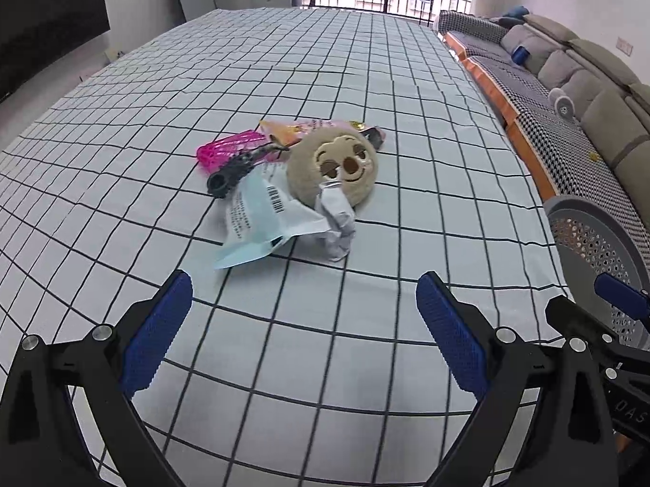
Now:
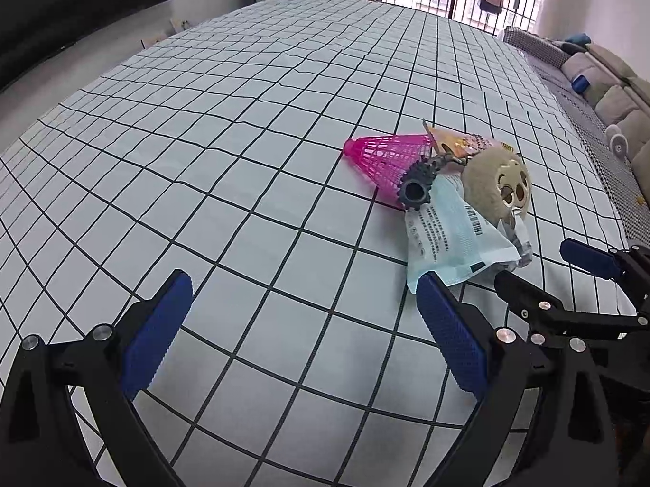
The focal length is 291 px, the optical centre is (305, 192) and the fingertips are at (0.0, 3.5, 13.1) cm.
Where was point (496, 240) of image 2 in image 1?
[300, 215]
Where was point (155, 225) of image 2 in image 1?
[61, 238]
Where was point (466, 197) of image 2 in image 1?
[283, 179]
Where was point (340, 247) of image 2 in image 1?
[180, 238]
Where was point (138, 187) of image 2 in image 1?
[53, 211]
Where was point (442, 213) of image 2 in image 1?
[246, 197]
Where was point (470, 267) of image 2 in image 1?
[271, 242]
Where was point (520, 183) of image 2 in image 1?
[351, 156]
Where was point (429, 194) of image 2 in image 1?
[234, 182]
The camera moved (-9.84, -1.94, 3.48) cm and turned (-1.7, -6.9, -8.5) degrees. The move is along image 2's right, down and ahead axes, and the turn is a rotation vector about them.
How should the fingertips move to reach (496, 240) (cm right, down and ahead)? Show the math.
Same point in image 1: (300, 215)
Lens distortion: too large to triangulate
Estimated depth ~ 14.8 cm
Right of the camera ~ 11.6 cm
Down from the camera ~ 2.9 cm
Offset = (right, down, depth) - fingertips = (11.6, 2.9, 14.8) - (0.0, 3.5, 13.1) = (11.6, -0.6, 1.7) cm
If I closed now, would that point be between the fingertips? no
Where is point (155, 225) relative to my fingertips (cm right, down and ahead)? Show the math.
Same point in image 1: (61, 238)
Lens distortion: too large to triangulate
Estimated depth ~ 19.5 cm
Right of the camera ~ -11.1 cm
Down from the camera ~ 2.4 cm
Offset = (right, down, depth) - fingertips = (-11.1, 2.4, 19.5) - (0.0, 3.5, 13.1) = (-11.1, -1.1, 6.4) cm
If I closed now, would that point be between the fingertips? no
